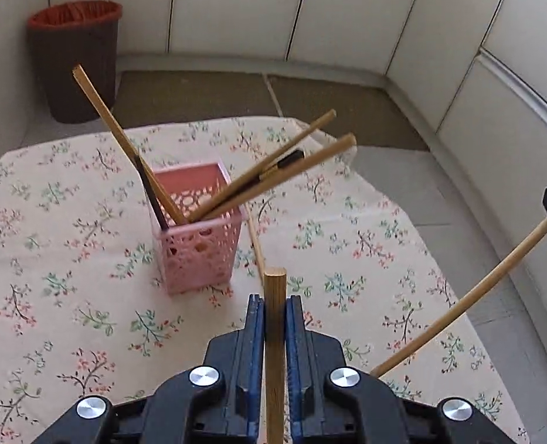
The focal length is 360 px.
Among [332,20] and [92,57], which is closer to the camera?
[92,57]

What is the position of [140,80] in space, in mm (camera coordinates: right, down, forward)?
(-433, -459, 1058)

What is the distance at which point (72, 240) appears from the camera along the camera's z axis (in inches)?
13.81

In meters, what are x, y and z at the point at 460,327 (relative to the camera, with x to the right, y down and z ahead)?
(0.219, 0.125, 0.371)

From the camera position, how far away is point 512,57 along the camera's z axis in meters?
0.696

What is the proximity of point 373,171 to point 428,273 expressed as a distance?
1.956ft

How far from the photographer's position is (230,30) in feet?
3.407

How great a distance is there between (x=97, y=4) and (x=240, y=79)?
0.545 m

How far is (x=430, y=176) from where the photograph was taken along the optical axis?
3.353 feet

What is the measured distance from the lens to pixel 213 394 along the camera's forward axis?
7.5 centimetres

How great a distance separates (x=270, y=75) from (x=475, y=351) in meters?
1.125

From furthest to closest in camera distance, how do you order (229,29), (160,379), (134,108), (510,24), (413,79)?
(413,79), (229,29), (134,108), (510,24), (160,379)

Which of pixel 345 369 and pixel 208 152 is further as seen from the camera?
pixel 208 152

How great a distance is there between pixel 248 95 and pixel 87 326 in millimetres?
954

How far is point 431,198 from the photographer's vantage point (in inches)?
37.54

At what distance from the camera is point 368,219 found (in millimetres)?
461

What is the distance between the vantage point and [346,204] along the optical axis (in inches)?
18.71

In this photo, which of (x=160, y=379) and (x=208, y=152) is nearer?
(x=160, y=379)

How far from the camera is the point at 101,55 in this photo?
77.0 cm

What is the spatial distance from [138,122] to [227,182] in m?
0.730

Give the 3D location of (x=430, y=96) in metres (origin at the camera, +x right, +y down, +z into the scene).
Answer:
(0.503, -0.402, 1.039)

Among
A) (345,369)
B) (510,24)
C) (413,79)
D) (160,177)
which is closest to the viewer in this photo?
(345,369)

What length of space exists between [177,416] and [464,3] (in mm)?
1164
